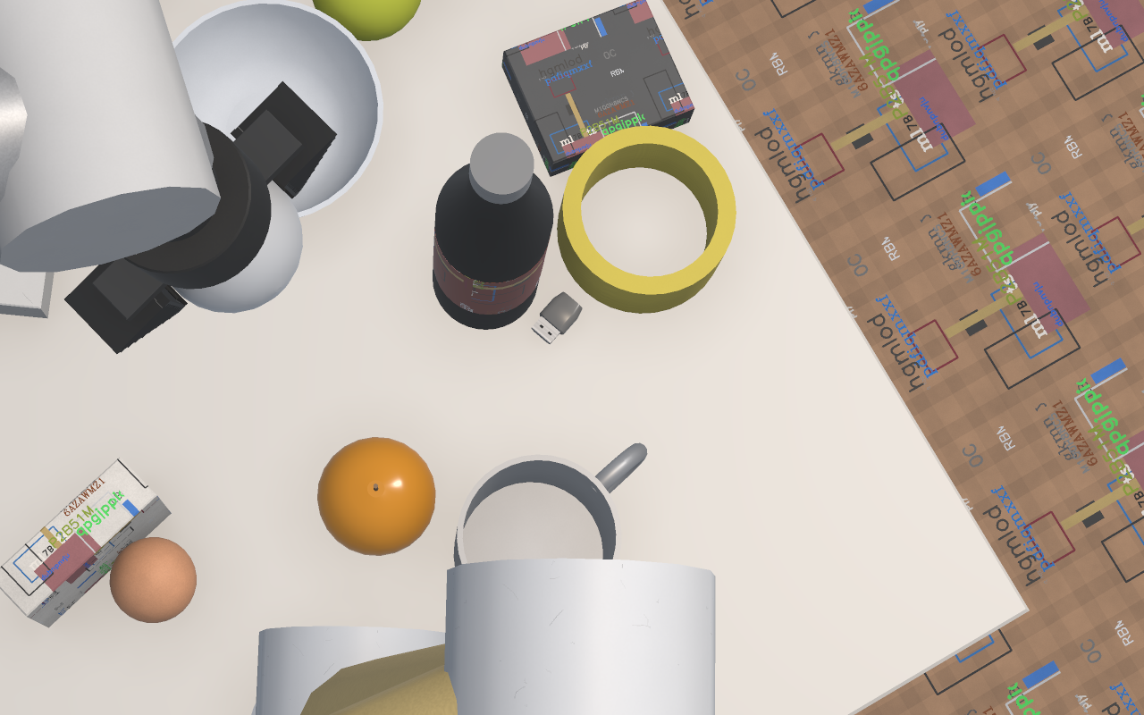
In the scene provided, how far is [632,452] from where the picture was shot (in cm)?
118.8

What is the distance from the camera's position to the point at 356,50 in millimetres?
1248

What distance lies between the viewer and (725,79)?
2214mm

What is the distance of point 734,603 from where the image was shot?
4.088 feet

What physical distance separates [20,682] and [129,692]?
59 mm

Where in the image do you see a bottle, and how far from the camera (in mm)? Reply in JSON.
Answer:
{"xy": [492, 235], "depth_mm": 1103}

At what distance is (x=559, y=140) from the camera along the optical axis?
49.70 inches

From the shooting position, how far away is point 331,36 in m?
1.257

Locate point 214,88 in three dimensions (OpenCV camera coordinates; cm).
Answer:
(-20.3, -15.2, 127.3)

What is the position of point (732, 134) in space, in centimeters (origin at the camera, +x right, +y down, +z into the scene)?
(9.3, -12.9, 130.0)

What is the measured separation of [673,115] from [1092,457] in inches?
40.40

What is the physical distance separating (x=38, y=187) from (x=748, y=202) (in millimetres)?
594

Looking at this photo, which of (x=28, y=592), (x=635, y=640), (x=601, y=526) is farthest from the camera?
(x=601, y=526)

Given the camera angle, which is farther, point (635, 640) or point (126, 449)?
point (126, 449)

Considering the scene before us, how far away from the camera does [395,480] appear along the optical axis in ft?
3.899

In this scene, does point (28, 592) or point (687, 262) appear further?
point (687, 262)

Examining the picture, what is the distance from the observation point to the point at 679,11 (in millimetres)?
2225

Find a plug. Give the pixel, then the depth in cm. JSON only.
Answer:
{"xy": [557, 317], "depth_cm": 126.2}

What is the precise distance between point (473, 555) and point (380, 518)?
7.4 centimetres
